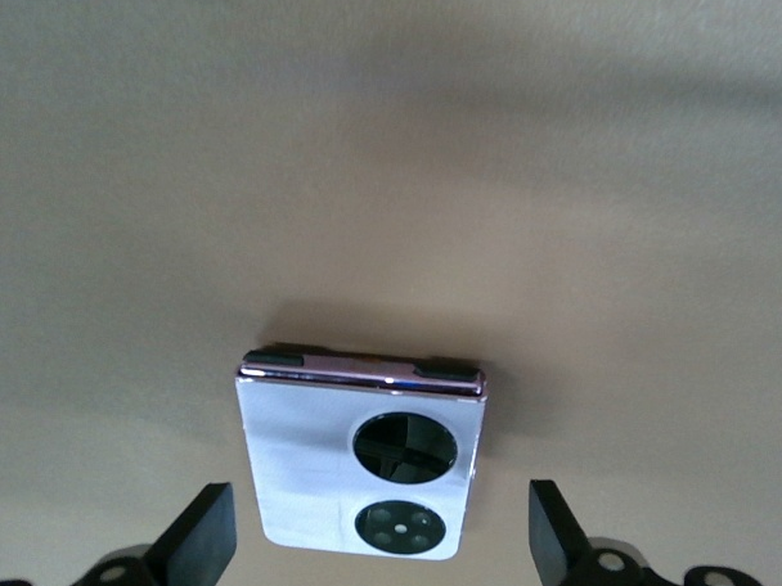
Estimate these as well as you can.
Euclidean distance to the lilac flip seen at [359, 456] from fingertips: 0.7 in
